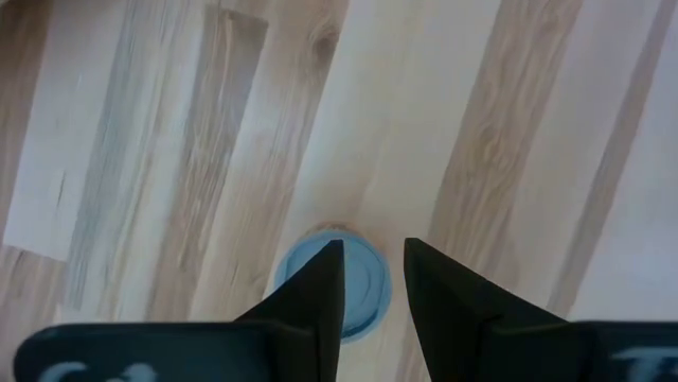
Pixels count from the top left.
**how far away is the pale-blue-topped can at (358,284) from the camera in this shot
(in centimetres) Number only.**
19.9

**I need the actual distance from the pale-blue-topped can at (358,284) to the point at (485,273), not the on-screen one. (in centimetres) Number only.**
8.6

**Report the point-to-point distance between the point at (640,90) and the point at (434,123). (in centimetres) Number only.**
12.7

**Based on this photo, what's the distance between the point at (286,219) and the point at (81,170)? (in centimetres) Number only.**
13.7

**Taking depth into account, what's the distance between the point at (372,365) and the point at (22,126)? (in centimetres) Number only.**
27.4

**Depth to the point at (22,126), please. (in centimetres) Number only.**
21.7

